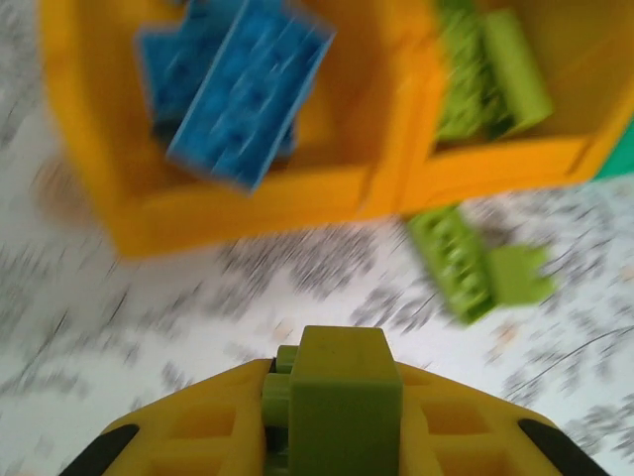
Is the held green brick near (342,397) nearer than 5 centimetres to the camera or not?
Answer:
Nope.
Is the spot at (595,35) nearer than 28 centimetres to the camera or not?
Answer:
Yep.
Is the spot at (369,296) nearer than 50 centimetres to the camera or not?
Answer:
Yep.
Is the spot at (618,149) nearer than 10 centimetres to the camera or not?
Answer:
Nope.
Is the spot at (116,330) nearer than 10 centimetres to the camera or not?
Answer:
Nope.
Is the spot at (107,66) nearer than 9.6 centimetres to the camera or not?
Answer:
Nope.
